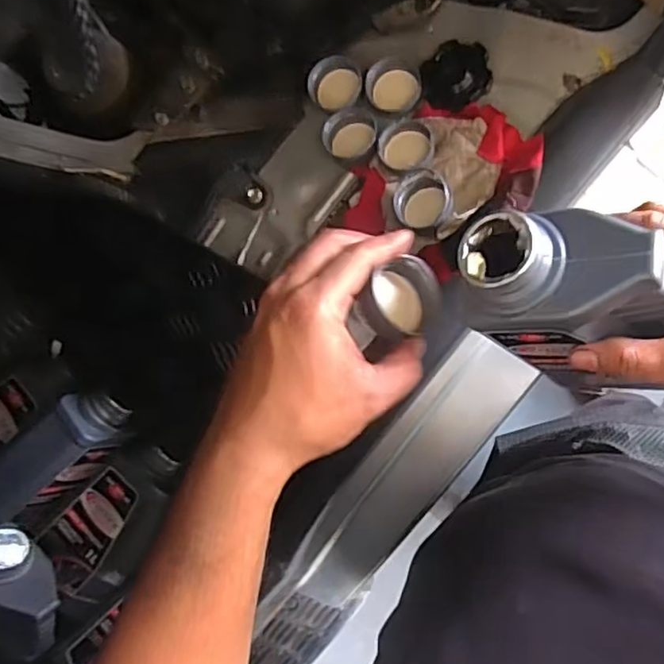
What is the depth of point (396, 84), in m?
0.571
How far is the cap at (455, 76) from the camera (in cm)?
56.3
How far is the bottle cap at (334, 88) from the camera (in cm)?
58.5
